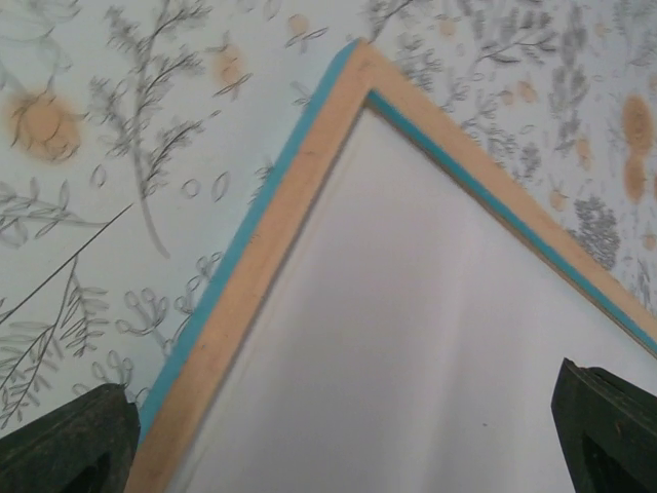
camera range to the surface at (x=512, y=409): 0.25 metres
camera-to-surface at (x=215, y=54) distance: 0.17 metres
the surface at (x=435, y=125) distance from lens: 0.20 metres
